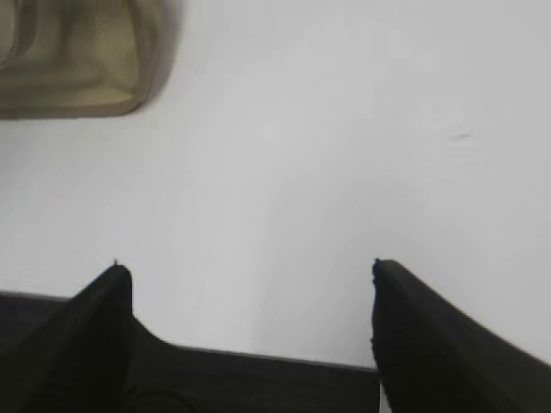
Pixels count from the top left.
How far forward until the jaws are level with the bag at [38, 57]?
About 11.4 in, forward only.
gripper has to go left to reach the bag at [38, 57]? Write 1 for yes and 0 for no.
1
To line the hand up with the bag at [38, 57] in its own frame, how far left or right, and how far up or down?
Move 6.6 in left and 1.1 in up.
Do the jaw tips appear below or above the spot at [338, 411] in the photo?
In the photo, the jaw tips are above the spot at [338, 411].
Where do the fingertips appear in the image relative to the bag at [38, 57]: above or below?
In the image, the fingertips are below the bag at [38, 57].
